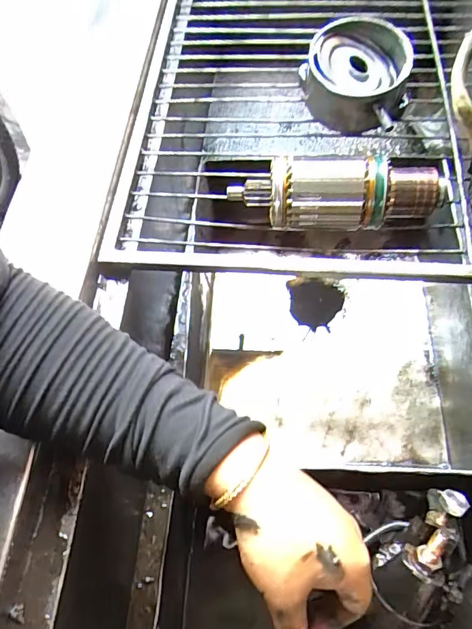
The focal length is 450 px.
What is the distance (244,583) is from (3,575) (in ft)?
1.023

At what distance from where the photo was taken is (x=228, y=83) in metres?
0.474

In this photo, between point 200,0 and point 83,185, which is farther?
point 83,185

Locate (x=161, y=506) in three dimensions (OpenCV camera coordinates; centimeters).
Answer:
(-7.7, 20.1, 46.7)

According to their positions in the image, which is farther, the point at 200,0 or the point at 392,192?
the point at 200,0

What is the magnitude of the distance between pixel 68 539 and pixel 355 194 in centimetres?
32.3

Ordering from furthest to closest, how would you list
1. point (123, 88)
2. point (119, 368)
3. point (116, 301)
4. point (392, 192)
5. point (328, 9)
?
point (123, 88), point (328, 9), point (116, 301), point (392, 192), point (119, 368)

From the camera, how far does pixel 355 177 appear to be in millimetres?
348

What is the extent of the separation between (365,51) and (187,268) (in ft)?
0.872

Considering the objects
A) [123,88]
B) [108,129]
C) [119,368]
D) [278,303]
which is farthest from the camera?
[108,129]

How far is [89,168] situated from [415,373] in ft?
4.675

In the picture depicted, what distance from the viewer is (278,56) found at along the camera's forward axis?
49.2 cm

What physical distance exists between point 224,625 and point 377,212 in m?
0.456

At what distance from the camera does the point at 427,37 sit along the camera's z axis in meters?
0.488

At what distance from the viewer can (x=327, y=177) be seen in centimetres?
35.3

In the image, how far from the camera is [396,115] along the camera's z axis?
1.402ft

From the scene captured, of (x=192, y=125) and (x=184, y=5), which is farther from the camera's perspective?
(x=184, y=5)

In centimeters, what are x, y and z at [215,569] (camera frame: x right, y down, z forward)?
(-2.3, 29.1, 50.8)

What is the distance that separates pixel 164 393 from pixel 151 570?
0.272 m

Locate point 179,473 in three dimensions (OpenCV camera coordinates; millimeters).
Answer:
(-33, 93, 261)

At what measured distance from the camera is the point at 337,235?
1.251 ft

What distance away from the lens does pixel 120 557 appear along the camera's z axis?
428mm

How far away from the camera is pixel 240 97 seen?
46.3 cm
